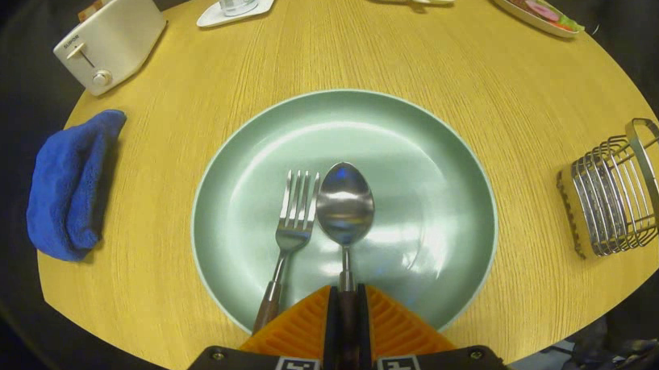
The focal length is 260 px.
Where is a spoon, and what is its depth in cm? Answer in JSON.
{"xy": [345, 206], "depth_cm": 16.1}
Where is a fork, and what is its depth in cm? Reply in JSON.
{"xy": [298, 202], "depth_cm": 17.2}
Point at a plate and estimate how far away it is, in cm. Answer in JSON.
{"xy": [424, 255], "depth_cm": 15.7}
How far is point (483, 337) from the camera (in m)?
0.13
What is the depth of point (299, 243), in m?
0.16
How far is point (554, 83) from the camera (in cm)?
23.6
